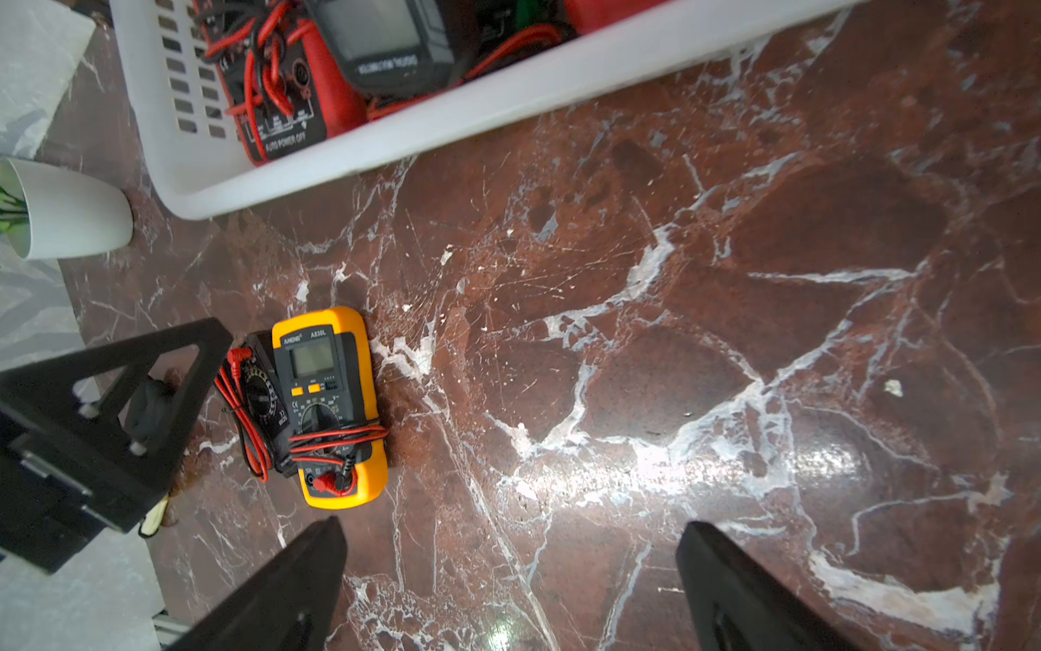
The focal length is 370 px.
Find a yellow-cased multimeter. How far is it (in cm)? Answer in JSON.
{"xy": [323, 362], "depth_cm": 27.9}
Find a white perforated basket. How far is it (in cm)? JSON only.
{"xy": [627, 44], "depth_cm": 9.4}
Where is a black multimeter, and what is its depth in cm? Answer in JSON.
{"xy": [403, 46], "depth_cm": 13.5}
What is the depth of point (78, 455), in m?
0.14
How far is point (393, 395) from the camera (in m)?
0.30
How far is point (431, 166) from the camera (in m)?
0.25
